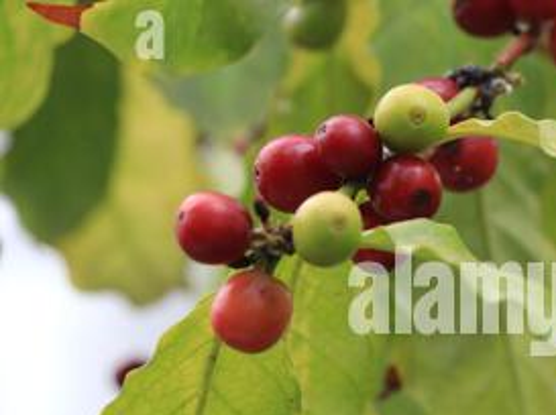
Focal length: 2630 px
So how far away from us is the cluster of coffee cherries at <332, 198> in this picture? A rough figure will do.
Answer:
47 cm
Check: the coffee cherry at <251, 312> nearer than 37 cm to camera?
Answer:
No
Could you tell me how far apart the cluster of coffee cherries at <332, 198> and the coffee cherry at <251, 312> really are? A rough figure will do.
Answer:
3 cm
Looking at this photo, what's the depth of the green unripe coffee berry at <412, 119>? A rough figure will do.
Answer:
49 cm
